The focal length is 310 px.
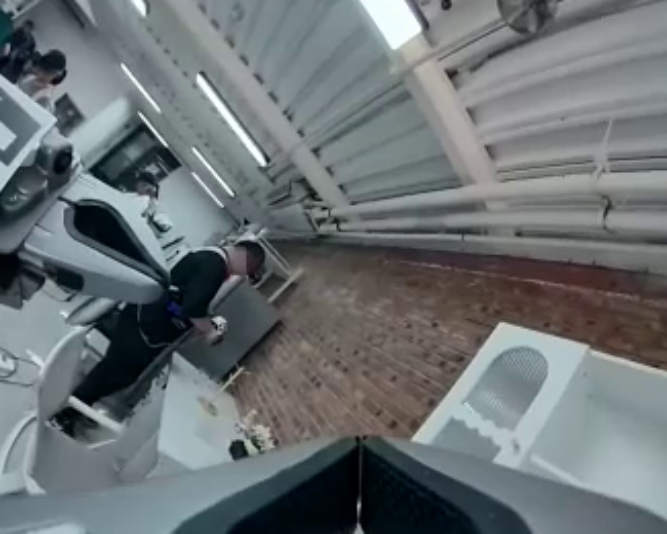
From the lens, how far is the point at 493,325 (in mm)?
1322

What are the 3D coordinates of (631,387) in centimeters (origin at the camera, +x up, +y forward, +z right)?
(-30.6, 56.1, 77.6)

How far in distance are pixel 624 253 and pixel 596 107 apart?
654 millimetres

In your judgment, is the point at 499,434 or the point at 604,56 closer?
the point at 499,434

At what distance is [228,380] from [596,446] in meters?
2.751

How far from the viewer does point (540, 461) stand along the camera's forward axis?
544mm

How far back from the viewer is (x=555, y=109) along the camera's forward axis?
1173 millimetres

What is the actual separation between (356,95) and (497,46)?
1.217 metres

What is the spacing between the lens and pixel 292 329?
8.865ft

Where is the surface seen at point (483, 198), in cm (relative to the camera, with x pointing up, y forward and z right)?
(35.6, 143.4, 74.1)

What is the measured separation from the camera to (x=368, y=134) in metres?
2.460

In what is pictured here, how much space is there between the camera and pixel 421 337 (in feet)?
5.233

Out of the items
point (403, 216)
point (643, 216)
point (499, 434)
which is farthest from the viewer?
point (403, 216)

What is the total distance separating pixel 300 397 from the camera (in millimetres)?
1904

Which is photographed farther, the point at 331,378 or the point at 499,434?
the point at 331,378

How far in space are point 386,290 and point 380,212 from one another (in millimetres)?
615

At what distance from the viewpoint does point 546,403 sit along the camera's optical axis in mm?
627

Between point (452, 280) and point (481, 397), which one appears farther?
point (452, 280)

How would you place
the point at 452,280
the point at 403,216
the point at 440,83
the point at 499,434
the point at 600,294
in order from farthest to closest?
1. the point at 403,216
2. the point at 452,280
3. the point at 440,83
4. the point at 600,294
5. the point at 499,434

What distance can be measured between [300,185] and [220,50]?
1.792 m

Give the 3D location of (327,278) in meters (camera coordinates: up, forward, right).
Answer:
(-0.109, 3.021, -0.062)

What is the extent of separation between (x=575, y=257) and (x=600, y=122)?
642mm

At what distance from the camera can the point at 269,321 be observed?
2877mm
